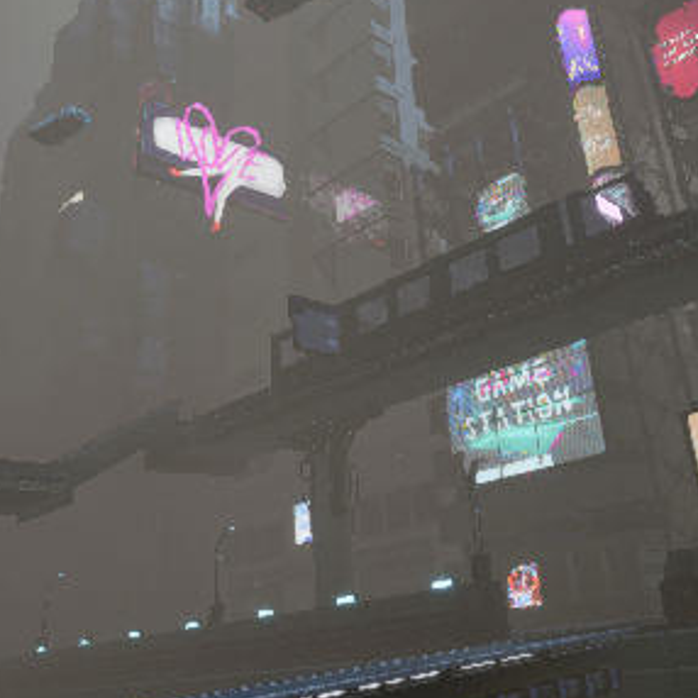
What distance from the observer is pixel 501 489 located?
144 ft

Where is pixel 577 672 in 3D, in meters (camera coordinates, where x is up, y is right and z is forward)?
(-9.31, 6.91, 24.10)

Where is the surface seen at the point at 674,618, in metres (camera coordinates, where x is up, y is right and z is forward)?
(-7.98, 9.96, 23.96)

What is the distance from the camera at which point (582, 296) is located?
28.6 metres

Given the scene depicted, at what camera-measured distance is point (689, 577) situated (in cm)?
2385

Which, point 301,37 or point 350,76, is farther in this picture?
point 301,37

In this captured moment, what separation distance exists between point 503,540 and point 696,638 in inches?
809

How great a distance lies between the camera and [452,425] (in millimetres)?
45336

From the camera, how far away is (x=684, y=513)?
39.8 meters

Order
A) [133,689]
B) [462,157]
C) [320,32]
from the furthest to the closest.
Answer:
[320,32]
[462,157]
[133,689]

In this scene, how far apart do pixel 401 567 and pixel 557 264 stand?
96.7 ft

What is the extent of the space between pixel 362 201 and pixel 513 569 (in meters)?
33.1

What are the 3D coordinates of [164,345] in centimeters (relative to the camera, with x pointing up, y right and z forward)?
(111, -1731, 8110)

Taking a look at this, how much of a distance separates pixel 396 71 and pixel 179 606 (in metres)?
48.8

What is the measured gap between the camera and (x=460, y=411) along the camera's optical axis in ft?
147

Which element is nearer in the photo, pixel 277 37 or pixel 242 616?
pixel 242 616

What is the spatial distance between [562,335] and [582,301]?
155 inches

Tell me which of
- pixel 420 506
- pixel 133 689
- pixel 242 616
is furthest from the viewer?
pixel 242 616

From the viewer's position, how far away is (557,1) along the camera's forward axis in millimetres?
45491

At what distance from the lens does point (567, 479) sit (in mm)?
39249

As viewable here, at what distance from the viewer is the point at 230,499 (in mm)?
70533

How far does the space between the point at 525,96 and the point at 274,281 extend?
101 feet

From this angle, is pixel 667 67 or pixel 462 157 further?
pixel 462 157
